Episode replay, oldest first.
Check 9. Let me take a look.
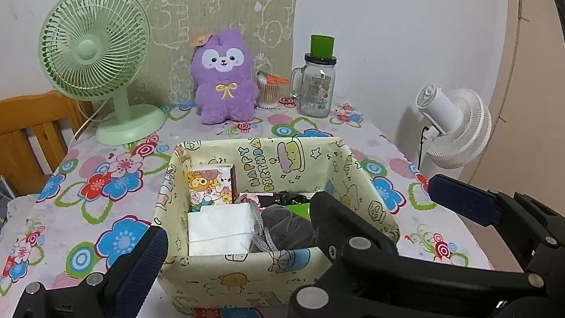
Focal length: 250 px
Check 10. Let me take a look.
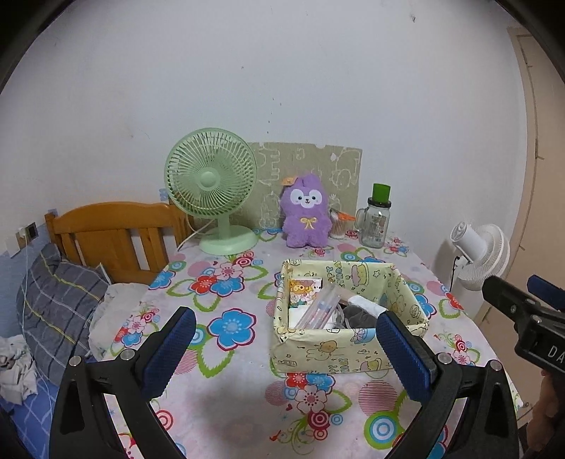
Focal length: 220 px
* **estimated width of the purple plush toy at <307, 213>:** 12.6 cm
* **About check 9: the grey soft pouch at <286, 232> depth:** 19.6 cm
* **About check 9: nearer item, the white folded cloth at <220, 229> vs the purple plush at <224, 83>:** The white folded cloth
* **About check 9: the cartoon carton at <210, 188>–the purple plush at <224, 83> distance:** 29.9 cm
